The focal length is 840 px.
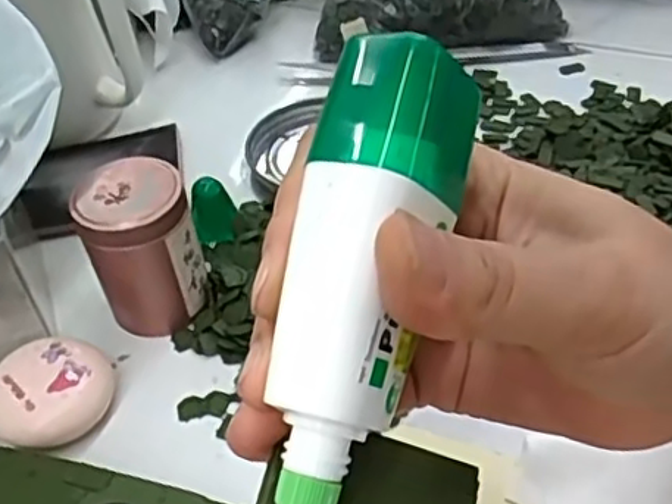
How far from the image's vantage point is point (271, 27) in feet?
1.842

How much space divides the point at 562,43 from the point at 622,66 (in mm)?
39

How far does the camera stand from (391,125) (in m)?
0.163

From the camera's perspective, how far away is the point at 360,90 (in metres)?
0.163

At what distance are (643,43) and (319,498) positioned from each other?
0.431 metres

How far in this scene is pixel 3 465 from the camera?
0.317 meters

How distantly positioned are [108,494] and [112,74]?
250mm

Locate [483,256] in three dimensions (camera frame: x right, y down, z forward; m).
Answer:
(0.028, 0.001, 0.158)

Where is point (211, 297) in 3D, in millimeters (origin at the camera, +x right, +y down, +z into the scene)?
(-55, 20, 373)

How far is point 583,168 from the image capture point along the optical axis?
407 millimetres

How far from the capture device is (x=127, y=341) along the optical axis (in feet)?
1.222

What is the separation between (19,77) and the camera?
0.355 meters

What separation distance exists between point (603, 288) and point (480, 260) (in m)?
0.030

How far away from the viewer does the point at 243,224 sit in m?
0.408

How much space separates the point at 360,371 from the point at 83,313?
263 millimetres

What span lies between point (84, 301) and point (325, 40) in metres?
0.220

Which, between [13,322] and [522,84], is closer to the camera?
[13,322]

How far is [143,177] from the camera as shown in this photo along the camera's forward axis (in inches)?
13.56

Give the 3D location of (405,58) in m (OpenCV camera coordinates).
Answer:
(0.013, -0.037, 0.162)
